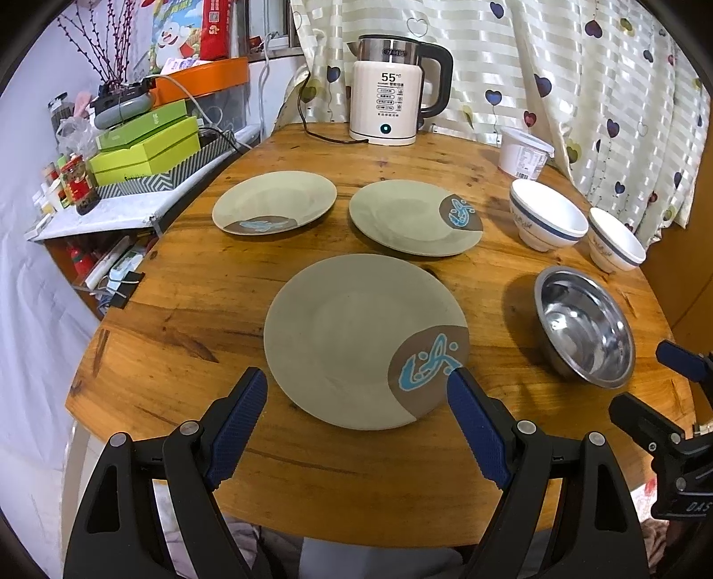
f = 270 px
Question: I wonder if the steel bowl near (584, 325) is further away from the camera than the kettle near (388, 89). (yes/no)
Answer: no

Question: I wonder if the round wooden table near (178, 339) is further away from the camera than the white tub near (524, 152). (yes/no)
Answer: no

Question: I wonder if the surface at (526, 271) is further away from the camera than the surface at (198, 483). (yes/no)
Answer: yes

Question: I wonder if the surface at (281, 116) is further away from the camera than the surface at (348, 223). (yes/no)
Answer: yes

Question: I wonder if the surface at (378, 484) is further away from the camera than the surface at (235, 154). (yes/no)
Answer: no

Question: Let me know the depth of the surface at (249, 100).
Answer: approximately 23.1 inches

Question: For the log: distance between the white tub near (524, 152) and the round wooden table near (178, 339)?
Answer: approximately 23.1 inches

